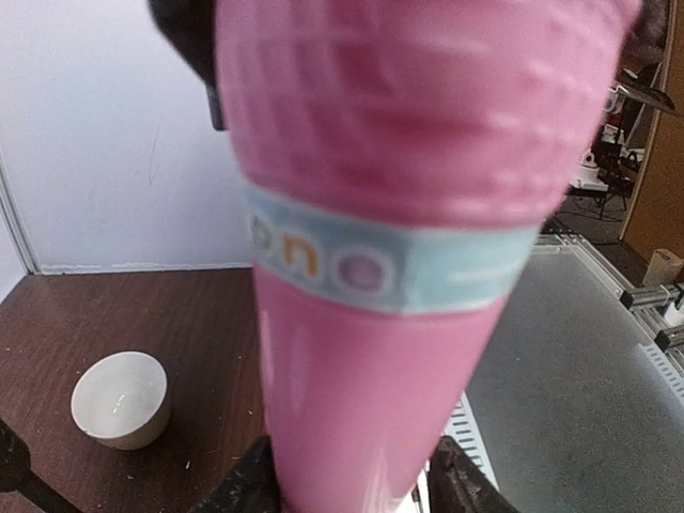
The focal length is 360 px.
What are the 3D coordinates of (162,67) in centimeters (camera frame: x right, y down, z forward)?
(-31.0, -32.9, 47.5)

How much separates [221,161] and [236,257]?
19.0 centimetres

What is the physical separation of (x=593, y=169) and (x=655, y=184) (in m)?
1.793

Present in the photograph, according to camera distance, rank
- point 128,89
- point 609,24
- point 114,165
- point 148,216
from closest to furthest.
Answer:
point 609,24 < point 128,89 < point 114,165 < point 148,216

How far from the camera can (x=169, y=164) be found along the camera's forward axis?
0.566 m

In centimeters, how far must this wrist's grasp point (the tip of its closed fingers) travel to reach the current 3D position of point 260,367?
36.3

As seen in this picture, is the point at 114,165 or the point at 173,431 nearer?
the point at 173,431

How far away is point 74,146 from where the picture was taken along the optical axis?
1.697ft

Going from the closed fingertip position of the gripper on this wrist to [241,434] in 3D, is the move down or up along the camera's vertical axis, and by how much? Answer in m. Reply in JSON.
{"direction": "down", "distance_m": 0.127}

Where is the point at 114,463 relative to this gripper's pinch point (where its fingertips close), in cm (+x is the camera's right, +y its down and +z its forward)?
(-25.8, 16.0, 20.0)

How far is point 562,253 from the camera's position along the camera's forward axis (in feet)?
2.197

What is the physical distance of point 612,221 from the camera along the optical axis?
2.691 m

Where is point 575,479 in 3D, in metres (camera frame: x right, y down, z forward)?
(0.239, 0.225, 0.286)

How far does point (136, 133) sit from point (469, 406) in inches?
26.25

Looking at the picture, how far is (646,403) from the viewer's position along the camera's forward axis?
35.1 centimetres

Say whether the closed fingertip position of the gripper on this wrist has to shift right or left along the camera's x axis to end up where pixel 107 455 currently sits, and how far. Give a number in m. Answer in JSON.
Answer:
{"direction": "left", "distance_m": 0.272}

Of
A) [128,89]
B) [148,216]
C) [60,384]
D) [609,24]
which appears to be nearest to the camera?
[609,24]

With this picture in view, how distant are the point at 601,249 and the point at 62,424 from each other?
297.0cm

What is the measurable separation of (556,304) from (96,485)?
0.689 metres

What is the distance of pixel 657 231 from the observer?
1.986 metres

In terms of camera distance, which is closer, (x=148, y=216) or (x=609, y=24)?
(x=609, y=24)

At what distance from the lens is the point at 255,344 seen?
0.461 meters

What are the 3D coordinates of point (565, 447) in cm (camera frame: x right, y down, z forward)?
(24.1, 20.2, 32.1)

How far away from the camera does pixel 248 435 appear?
0.348 m

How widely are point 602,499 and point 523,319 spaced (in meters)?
0.295

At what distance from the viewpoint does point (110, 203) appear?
1.932 feet

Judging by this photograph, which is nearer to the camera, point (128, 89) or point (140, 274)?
point (128, 89)
